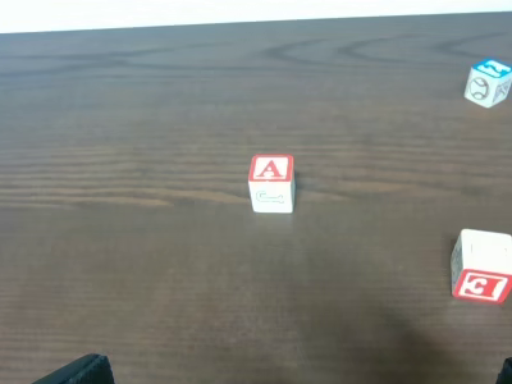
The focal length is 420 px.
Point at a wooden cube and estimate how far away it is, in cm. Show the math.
Pixel: (483, 256)
Edges: (480, 301), (488, 232)
Apparent span = sqrt((488 - 480)^2 + (301 - 232)^2) = 69 px
Real span: about 4.1 cm
Depth = focal length * real span / apparent span = 420 * 4.1 / 69 = 25.0 cm
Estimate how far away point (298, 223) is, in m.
0.302
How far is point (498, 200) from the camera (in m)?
0.310
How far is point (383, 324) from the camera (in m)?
0.245
